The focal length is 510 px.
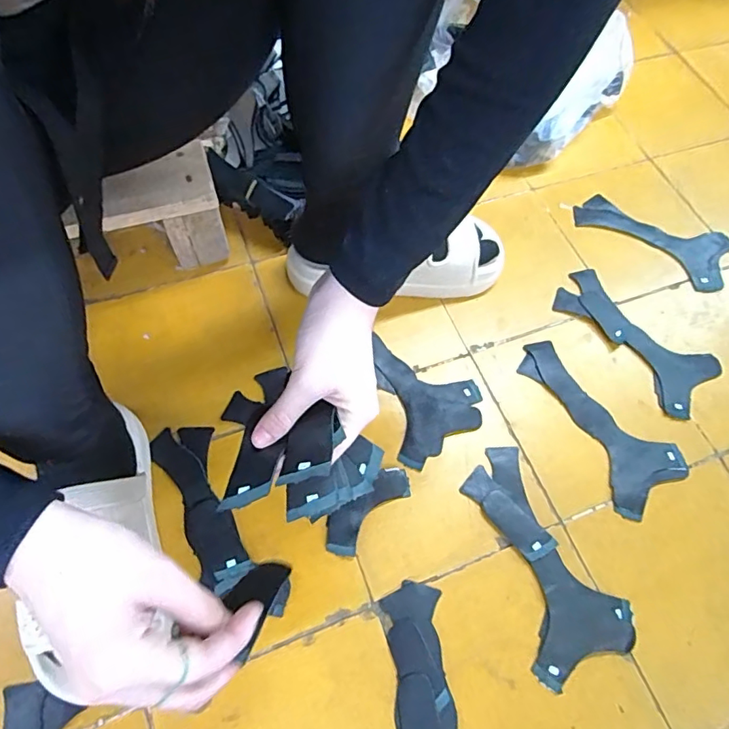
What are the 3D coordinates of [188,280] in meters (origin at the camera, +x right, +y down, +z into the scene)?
(-0.208, -0.099, 0.608)

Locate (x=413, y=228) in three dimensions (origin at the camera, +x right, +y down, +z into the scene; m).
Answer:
(0.029, -0.081, 0.304)

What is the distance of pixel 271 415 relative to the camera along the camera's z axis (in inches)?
13.21

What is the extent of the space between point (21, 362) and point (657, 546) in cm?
54.8

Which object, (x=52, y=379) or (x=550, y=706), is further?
(x=550, y=706)

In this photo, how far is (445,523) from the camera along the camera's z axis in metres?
0.501

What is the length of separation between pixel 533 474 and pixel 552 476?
0.019m

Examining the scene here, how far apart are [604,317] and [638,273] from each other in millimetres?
88

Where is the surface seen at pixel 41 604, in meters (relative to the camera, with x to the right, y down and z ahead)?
(-0.155, 0.115, 0.246)

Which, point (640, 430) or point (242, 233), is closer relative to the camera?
point (640, 430)

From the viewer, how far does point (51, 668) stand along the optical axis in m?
0.391

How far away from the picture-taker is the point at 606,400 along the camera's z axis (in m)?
0.570

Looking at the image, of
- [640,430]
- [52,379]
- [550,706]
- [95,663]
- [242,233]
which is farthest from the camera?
[242,233]

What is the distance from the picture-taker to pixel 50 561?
0.248m

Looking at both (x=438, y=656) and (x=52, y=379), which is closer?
(x=52, y=379)

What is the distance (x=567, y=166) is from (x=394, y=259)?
53.7 cm

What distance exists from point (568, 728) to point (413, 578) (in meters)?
0.170

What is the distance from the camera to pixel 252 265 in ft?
2.040

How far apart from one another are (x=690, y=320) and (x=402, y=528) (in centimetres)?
43.2

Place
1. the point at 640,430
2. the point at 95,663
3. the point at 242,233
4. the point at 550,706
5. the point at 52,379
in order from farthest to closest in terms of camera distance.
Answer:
the point at 242,233 > the point at 640,430 > the point at 550,706 > the point at 52,379 > the point at 95,663

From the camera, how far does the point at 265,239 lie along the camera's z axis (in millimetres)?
642

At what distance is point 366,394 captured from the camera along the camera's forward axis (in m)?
0.340

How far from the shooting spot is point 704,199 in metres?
0.701
